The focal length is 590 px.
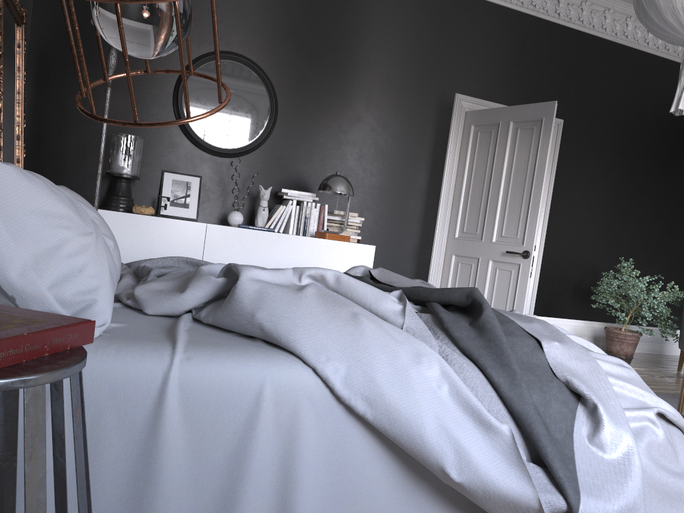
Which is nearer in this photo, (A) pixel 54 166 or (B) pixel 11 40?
(B) pixel 11 40

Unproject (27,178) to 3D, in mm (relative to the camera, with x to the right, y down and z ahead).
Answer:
(-853, -245, 1607)

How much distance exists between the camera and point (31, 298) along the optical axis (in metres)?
1.55

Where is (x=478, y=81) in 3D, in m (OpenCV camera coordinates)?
(1.42, -1.94, 6.15)

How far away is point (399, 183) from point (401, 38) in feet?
4.61

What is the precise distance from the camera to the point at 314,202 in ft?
18.6

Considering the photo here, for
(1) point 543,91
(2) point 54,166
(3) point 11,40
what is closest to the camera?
(3) point 11,40

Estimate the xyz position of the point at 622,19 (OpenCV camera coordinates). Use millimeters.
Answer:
(3135, -2782, 6626)

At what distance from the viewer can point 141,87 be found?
5.02 metres

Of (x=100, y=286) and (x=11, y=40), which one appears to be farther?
(x=11, y=40)

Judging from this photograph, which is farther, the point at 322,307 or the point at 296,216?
the point at 296,216

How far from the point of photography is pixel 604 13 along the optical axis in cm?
657

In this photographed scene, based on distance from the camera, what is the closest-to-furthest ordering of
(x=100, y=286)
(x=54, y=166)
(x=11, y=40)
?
(x=100, y=286), (x=11, y=40), (x=54, y=166)

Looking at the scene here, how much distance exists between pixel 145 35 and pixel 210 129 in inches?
189

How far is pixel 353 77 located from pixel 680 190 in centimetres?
447

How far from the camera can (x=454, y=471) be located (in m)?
1.66

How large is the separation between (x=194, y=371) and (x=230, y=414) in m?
0.16

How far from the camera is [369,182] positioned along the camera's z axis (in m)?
5.83

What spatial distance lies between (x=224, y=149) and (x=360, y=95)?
56.4 inches

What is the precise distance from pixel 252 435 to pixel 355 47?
188 inches

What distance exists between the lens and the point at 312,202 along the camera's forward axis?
528 centimetres

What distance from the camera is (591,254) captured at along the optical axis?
22.7ft

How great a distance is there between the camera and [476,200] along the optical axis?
19.5 ft
